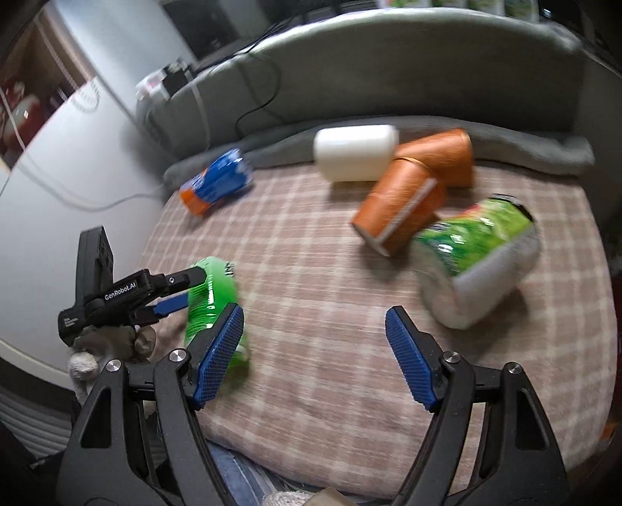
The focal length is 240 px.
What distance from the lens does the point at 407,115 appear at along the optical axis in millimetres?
287

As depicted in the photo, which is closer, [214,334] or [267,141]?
[214,334]

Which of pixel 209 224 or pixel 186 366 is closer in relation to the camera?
pixel 186 366

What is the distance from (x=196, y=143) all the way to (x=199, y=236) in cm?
23.4

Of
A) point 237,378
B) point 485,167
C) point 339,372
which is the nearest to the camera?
point 339,372

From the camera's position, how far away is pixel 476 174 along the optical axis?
0.810 ft

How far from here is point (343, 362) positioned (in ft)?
0.657

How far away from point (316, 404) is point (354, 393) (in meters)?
0.037

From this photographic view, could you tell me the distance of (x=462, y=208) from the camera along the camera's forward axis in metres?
0.234

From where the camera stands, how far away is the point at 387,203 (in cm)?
20.6

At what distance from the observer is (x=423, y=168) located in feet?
0.657

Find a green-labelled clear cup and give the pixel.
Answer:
(478,257)

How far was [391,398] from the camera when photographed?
16.7cm

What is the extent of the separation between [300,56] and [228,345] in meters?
0.337

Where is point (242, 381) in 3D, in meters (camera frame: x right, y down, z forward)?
(-0.076, 0.146, 0.221)

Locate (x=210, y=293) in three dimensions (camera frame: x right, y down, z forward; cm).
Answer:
(-10.4, 4.8, 22.6)

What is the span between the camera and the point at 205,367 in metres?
0.070

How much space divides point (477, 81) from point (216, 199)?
0.434m
